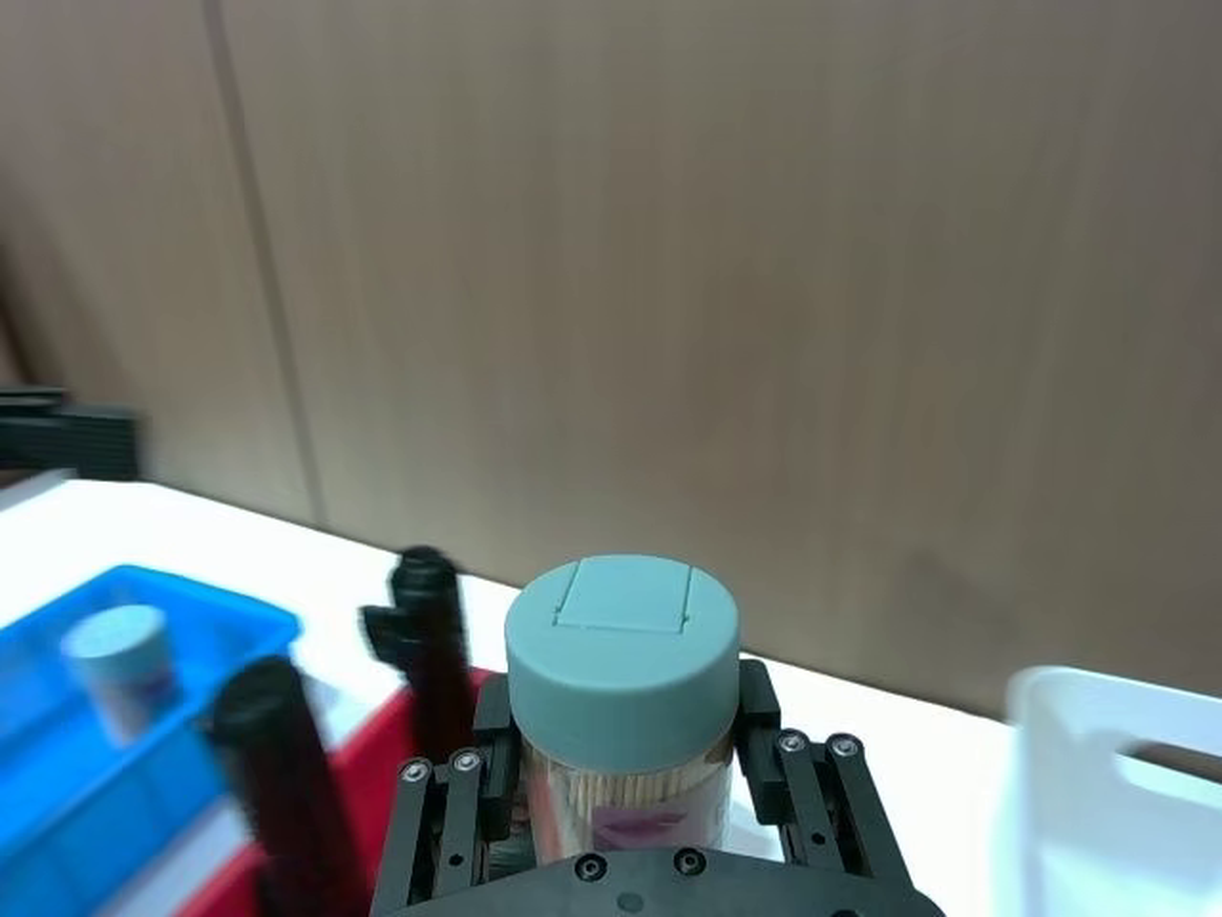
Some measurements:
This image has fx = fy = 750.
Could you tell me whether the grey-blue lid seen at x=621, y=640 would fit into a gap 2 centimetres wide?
no
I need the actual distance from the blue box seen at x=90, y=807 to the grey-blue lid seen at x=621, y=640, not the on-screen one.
36.6 centimetres
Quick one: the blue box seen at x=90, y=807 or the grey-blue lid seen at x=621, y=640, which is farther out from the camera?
the blue box
